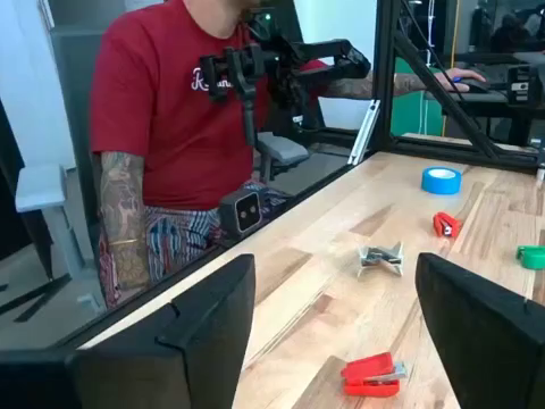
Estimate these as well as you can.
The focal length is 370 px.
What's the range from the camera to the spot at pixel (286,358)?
284 millimeters
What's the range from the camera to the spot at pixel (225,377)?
80 millimeters
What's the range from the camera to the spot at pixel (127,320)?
340 millimeters
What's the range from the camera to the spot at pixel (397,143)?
754 millimeters
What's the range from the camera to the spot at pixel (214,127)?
600 millimeters
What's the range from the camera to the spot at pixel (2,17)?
1520 millimeters
